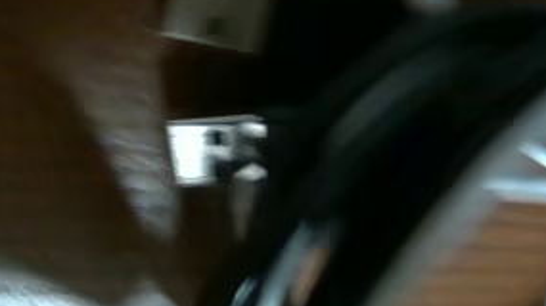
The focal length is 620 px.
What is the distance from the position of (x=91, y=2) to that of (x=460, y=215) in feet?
0.18

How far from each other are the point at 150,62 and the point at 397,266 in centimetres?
4.5

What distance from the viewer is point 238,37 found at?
93 millimetres

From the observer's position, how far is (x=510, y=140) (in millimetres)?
82

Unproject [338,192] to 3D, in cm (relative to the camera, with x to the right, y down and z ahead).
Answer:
(0.9, 0.6, 8.7)

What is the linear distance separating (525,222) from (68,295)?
91 mm

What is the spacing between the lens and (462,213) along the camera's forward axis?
8.3cm

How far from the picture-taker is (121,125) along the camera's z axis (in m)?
0.09

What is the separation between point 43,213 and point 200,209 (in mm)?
24

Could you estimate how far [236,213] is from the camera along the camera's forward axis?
104mm

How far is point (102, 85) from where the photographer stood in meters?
0.09

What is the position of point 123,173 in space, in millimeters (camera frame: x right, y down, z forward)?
(-23, 3, 95)

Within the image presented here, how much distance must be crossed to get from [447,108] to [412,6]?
22 mm

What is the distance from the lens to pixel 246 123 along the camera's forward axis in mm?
95

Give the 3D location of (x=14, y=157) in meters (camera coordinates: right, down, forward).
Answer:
(-0.037, 0.001, 0.088)

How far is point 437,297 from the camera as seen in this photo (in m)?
0.13

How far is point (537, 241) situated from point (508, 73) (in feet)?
0.20

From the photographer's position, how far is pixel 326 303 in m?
0.09
